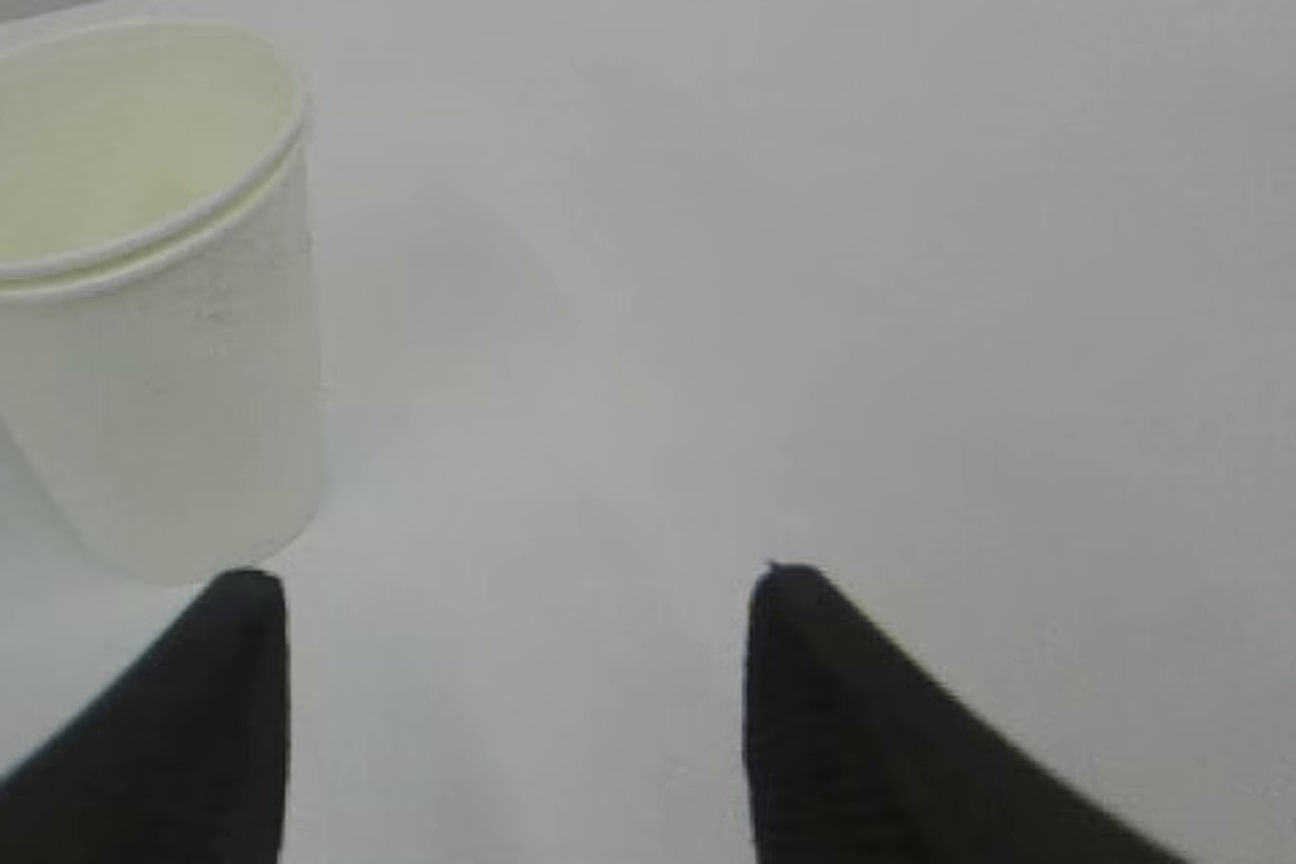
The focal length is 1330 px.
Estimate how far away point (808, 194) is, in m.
0.326
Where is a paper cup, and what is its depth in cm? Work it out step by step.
Position in the image: (91, 199)
Endpoints: (80, 34), (106, 557)
Size in pixels = √((106 − 80)² + (557 − 34)²) = 524 px
Real size ≈ 9.4 cm
Depth = focal length × real size ÷ size in pixels = 1330 × 9.4 ÷ 524 = 23.9 cm
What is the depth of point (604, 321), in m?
0.295
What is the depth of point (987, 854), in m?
0.073
